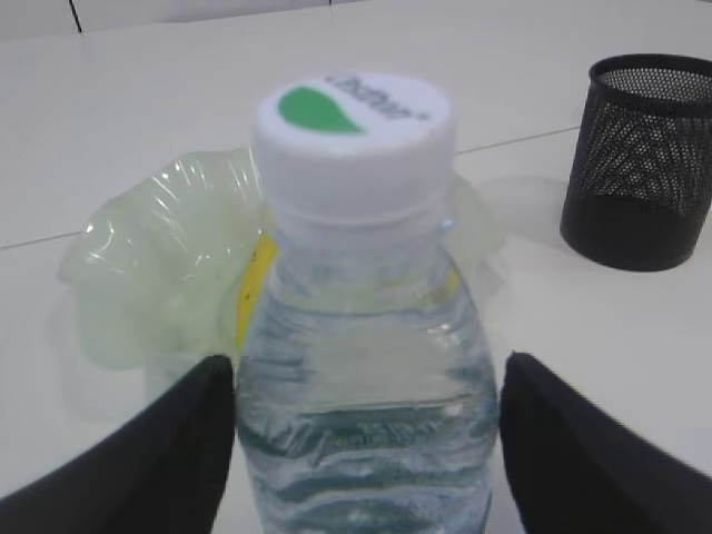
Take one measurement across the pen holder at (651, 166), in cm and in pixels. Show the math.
Real size ~ 13.2 cm
Edge pixels: (624, 270), (666, 55)
Size in the image = sqrt((666 - 624)**2 + (270 - 55)**2) = 219 px
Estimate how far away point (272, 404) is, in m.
0.106
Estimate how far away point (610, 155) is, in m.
0.305
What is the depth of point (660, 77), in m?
0.333
